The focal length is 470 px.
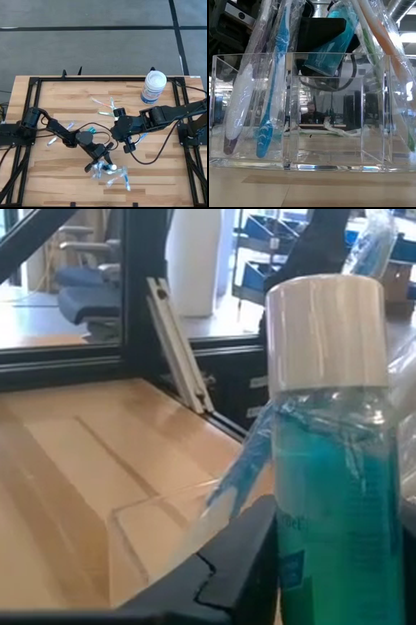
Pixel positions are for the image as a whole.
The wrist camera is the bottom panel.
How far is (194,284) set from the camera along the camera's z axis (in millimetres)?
4098

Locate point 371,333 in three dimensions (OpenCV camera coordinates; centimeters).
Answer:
(3.0, -1.6, 8.3)

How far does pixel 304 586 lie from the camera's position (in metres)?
0.08

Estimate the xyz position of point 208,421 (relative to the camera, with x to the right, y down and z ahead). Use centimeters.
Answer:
(0.1, 0.4, 44.2)

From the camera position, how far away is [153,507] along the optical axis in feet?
0.99

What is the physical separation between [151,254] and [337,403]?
44.3cm

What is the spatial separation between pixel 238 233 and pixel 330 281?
13.874ft

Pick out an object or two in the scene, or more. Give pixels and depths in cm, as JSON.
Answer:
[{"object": "tube", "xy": [333, 493], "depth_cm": 7.9}]

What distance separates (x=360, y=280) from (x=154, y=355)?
444 mm

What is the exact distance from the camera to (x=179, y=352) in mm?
476

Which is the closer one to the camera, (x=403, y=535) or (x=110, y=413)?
(x=403, y=535)

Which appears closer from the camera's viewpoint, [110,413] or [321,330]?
[321,330]

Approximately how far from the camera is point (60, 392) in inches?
18.58

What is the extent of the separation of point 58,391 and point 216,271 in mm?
3894

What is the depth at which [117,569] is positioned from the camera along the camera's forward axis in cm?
25.1

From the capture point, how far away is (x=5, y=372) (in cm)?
45.4

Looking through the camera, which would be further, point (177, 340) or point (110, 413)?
point (177, 340)

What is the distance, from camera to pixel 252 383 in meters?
0.61
